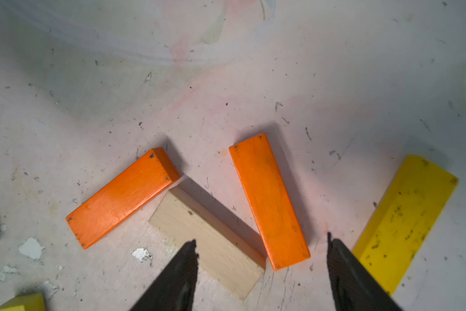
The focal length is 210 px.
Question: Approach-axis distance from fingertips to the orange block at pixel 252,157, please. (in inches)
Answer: Roughly 2.6 inches.

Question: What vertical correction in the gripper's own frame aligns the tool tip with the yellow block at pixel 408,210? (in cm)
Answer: The gripper should go 2.4 centimetres down.

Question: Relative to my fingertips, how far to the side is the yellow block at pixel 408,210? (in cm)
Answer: Looks like 10.4 centimetres right.

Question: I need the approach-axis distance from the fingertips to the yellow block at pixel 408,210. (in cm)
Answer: That'd be 4.5 centimetres.

